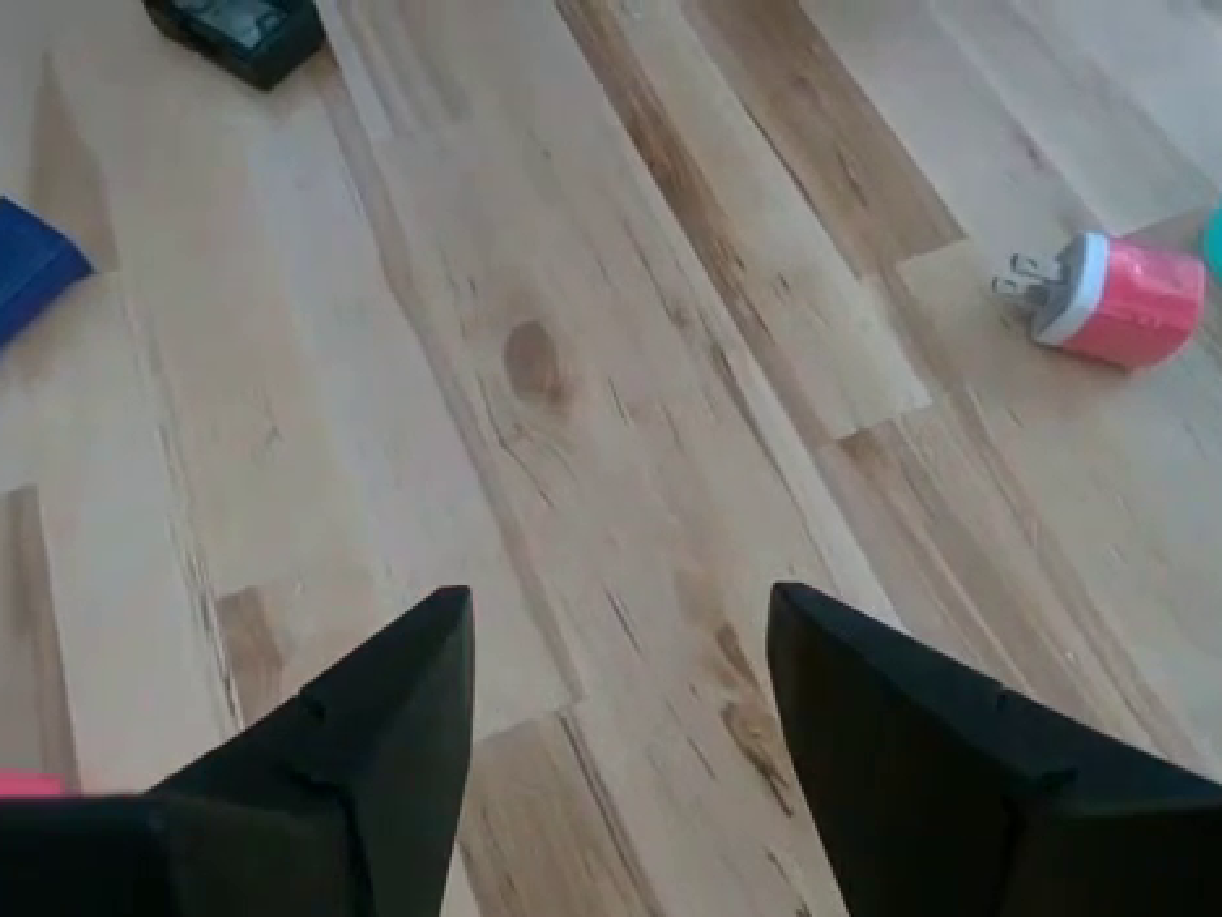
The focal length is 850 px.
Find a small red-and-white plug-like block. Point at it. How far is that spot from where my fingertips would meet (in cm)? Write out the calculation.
Where the fingertips would meet: at (640, 614), depth ≈ 10.9 cm
Small red-and-white plug-like block: at (1118, 296), depth ≈ 23.9 cm
Ahead = object depth − fingertip depth = 23.9 − 10.9 = 13.0 cm
Right of the fingertips ≈ 15.0 cm
Down from the fingertips ≈ -6.8 cm
Distance = √(ahead² + right² + down²) = √(13.0² + 15.0² + (-6.8)²) = 21.0 cm
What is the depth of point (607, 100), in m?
0.311
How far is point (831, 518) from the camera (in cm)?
24.5
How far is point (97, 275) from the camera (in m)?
0.286
